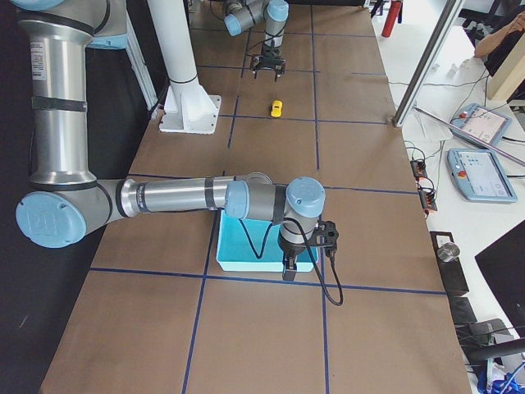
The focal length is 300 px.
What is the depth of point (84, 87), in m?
0.58
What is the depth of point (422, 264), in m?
1.05
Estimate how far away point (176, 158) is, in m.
1.33
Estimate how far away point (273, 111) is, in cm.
147.4
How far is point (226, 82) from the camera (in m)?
1.64
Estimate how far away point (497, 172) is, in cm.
139.4
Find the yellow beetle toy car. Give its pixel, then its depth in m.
(276, 109), 1.470 m
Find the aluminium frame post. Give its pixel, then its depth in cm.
(450, 12), 101.8 cm
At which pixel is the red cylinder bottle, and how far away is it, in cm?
(390, 20), 202.3 cm
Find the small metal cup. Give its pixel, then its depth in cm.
(448, 251), 108.7 cm
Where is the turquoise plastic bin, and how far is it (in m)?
(244, 245), 1.073 m
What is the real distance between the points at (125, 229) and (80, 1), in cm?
78.0
